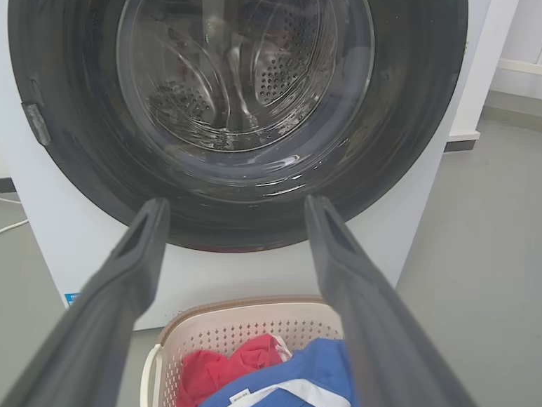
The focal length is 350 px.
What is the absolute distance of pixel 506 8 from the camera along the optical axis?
40.82 inches

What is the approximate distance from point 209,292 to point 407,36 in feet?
1.56

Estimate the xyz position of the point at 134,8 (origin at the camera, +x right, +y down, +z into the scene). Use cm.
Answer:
(-14.7, -21.0, 34.8)

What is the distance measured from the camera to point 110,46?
0.36 metres

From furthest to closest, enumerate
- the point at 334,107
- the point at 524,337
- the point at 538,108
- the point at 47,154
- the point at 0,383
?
the point at 538,108 → the point at 524,337 → the point at 0,383 → the point at 334,107 → the point at 47,154

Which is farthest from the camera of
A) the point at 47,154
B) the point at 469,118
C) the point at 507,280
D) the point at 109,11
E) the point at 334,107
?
the point at 469,118

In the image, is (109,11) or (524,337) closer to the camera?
(109,11)

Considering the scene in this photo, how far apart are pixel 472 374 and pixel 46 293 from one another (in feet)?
2.75

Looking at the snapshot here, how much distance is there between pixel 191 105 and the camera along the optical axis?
44.6 cm

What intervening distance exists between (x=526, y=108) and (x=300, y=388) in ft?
5.58

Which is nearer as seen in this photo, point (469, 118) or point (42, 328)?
point (42, 328)

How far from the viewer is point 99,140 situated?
382 millimetres

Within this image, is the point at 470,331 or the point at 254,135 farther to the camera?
the point at 470,331

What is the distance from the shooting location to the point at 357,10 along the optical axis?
1.240ft

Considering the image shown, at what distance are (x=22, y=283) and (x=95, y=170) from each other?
53.3cm

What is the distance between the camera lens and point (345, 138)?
0.46m

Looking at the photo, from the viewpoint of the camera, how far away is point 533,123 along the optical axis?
1.50 m

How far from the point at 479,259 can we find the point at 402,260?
31.9 centimetres

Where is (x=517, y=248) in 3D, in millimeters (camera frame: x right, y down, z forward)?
(613, 111, 883)

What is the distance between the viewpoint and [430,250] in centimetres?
86.6

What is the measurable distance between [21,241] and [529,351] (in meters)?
1.14

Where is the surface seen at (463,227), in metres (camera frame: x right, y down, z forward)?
(0.510, 0.064, 0.942)

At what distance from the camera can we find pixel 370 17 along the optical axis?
374 millimetres
